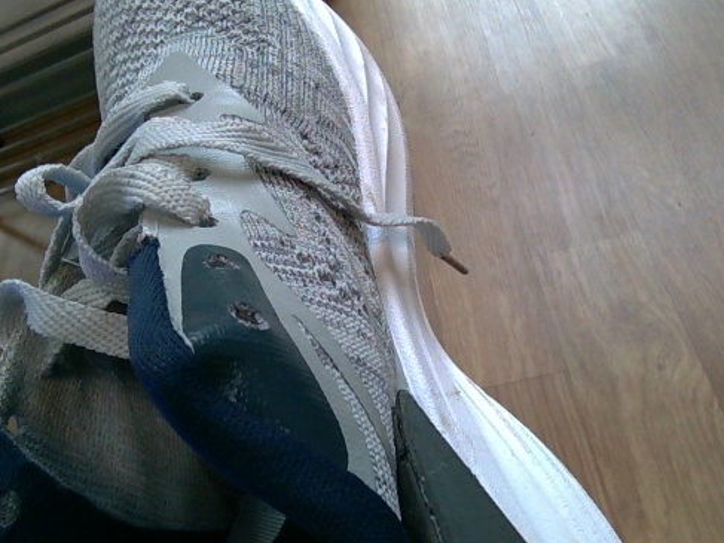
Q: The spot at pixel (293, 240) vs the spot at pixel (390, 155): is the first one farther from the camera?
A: No
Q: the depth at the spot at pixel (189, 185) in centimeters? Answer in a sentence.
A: Looking through the camera, the spot at pixel (189, 185) is about 9.2 centimeters away.
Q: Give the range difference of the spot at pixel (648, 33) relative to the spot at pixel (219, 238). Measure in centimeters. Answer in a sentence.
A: From the viewpoint, the spot at pixel (648, 33) is farther than the spot at pixel (219, 238) by approximately 66.4 centimeters.
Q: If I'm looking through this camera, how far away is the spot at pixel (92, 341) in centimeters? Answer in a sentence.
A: As far as I can tell, the spot at pixel (92, 341) is 8.8 centimeters from the camera.
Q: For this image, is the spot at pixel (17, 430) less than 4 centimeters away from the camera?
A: No
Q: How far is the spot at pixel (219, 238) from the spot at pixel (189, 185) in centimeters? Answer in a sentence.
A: The straight-line distance between the spot at pixel (219, 238) and the spot at pixel (189, 185) is 1.2 centimeters.
